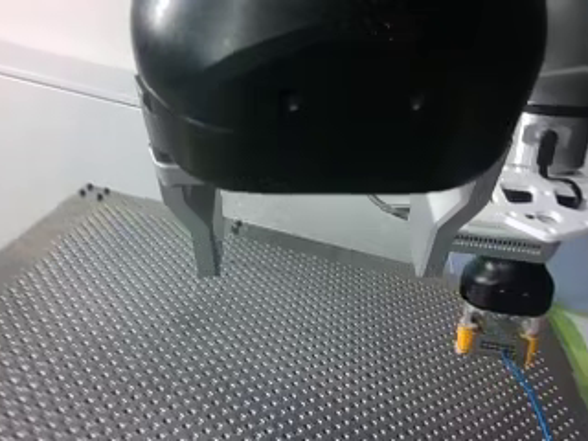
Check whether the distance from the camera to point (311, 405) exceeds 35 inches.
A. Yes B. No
B.
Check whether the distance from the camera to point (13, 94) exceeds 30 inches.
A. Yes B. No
A.
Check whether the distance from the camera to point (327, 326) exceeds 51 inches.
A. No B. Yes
A.
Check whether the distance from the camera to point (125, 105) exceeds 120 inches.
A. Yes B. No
B.
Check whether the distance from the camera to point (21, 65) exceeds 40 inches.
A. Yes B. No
A.
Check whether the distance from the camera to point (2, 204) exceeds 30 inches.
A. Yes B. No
A.
